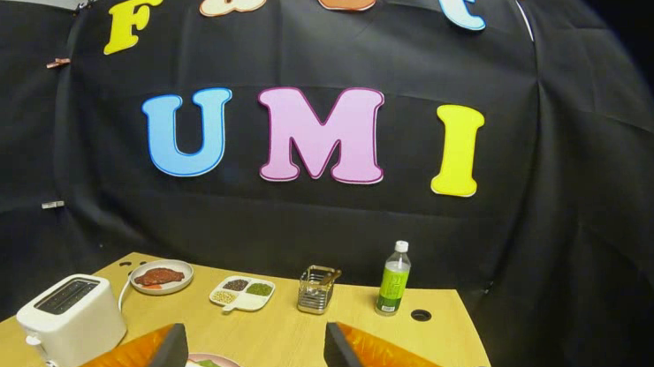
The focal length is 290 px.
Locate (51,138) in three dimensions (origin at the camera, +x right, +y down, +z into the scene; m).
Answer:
(-1.070, -0.264, 0.759)

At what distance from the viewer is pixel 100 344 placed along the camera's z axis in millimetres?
335

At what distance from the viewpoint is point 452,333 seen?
0.56 metres

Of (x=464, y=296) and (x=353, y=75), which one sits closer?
(x=353, y=75)

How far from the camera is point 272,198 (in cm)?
86.5

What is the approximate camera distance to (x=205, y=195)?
2.872ft

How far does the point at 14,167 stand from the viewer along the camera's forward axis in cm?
58.2

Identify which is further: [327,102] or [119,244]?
[119,244]

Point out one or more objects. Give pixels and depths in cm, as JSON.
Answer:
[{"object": "wooden table", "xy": [270, 345], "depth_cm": 50.4}, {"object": "green bottle", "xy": [393, 279], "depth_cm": 63.5}, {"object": "metal holder", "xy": [317, 288], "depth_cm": 65.3}, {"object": "white toaster", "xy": [72, 320], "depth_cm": 27.9}]

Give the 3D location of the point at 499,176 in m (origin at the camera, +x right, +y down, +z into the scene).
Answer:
(0.577, -0.043, 0.834)

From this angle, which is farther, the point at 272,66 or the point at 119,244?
the point at 119,244

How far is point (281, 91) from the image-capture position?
80.7 centimetres

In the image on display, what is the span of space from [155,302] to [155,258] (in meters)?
0.34

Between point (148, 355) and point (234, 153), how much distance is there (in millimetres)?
815

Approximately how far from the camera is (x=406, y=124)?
2.674 feet

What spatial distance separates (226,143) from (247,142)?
66mm

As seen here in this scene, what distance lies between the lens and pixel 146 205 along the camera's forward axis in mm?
894

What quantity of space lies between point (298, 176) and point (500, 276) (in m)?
0.87
